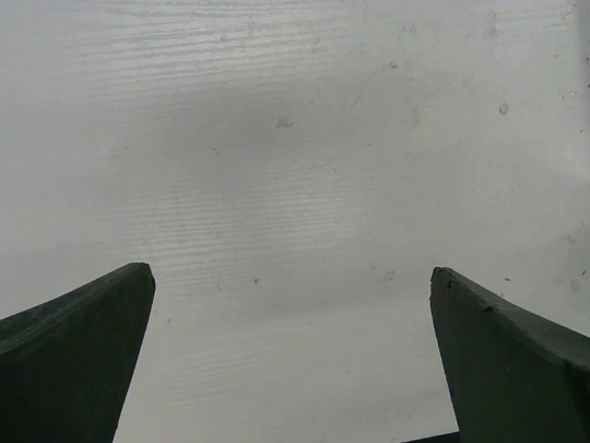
Between the surface at 151,388 and the surface at 577,409, the one more in the foreground is the surface at 577,409.
The surface at 254,82 has a depth from the camera of 26.5 centimeters.
The 3D distance between the surface at 254,82 and the surface at 43,385 comes to 20.7 centimeters.
The range from the camera to the surface at 305,104 is 27.2 centimeters.
In this image, the depth of the surface at 358,127 is roughly 28.0 centimeters.
